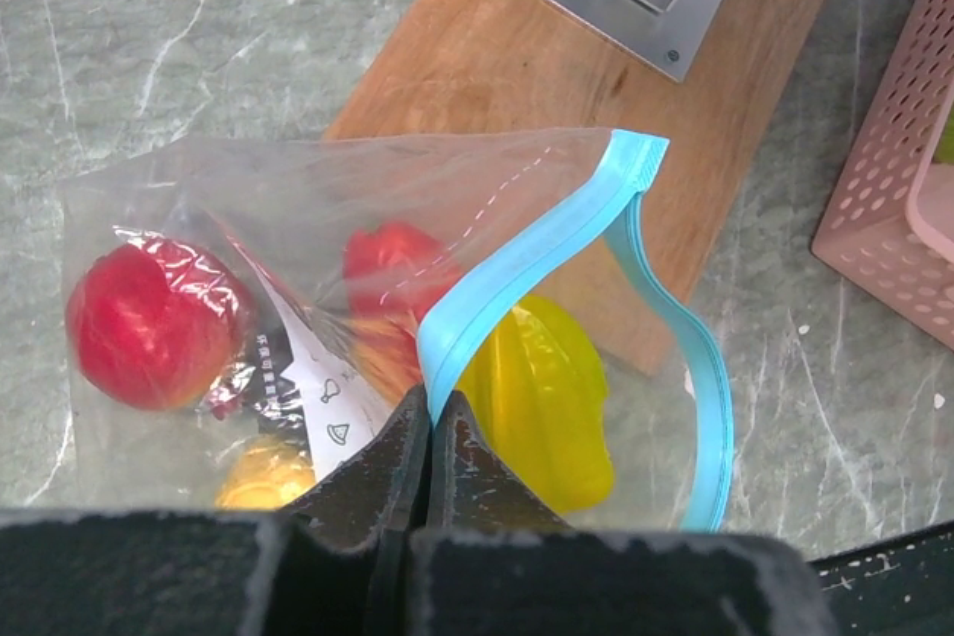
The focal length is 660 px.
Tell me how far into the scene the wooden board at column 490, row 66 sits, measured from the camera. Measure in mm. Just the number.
373

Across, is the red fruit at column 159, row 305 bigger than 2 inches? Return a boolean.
True

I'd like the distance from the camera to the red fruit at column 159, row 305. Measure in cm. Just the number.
26.5

